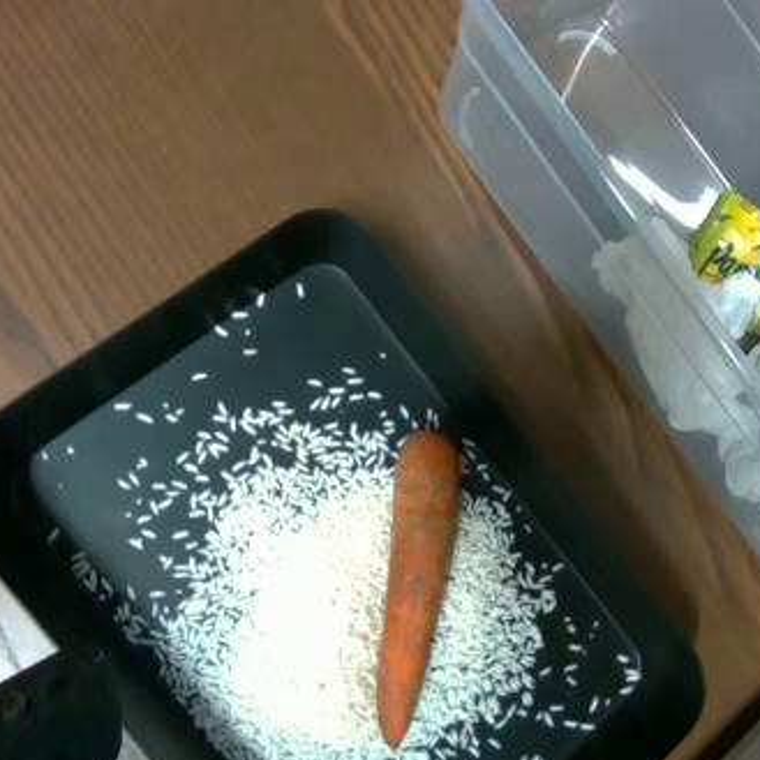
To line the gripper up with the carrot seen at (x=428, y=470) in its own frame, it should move 2 cm left and 9 cm down.
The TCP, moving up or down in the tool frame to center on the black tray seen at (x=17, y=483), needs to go 8 cm down.
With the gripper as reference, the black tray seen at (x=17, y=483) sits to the left.
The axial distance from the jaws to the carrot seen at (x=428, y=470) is 20 cm.
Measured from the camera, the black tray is 30 cm away.
